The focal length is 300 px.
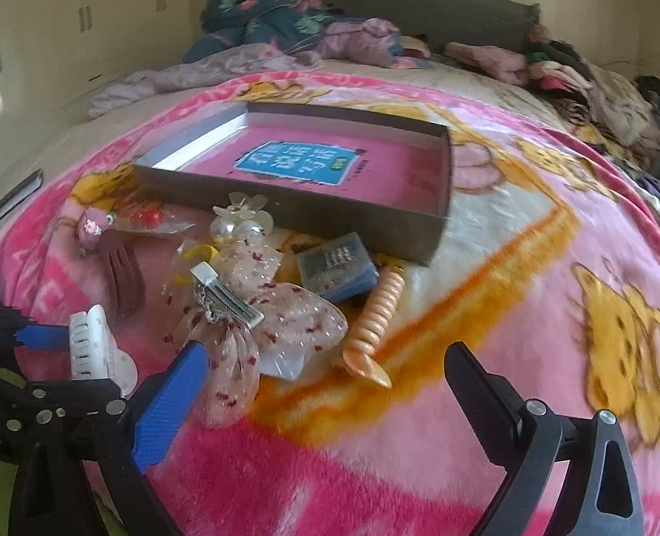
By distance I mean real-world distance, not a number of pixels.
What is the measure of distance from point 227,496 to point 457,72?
1.585m

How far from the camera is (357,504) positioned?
10.7 centimetres

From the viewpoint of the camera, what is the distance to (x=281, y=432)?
132mm

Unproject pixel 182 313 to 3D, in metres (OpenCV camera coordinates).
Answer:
(-0.078, 0.024, 0.141)

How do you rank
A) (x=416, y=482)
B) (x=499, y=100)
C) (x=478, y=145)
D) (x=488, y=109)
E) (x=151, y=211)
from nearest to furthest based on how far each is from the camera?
1. (x=416, y=482)
2. (x=151, y=211)
3. (x=478, y=145)
4. (x=488, y=109)
5. (x=499, y=100)

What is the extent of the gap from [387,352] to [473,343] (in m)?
0.054

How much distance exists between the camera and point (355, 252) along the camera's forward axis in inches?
6.90

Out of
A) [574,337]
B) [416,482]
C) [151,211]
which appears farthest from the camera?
[151,211]

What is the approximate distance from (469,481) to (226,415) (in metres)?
0.129

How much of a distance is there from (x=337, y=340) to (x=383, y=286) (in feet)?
0.156

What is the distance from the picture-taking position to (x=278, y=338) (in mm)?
138

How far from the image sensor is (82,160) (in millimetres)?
378

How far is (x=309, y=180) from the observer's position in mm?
276

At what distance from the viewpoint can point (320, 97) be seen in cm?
51.4

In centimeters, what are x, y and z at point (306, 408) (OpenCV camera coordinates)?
(-1.2, 7.3, 14.2)

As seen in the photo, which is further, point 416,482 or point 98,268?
point 98,268

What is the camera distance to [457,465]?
4.56 inches

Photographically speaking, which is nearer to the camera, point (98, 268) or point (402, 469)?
point (402, 469)

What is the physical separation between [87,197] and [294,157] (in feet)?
0.866

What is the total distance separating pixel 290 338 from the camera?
0.140 meters

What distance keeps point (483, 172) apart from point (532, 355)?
0.798 ft

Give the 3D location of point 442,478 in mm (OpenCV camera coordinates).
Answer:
(56, 105, 112)

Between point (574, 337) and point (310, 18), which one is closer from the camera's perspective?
point (574, 337)
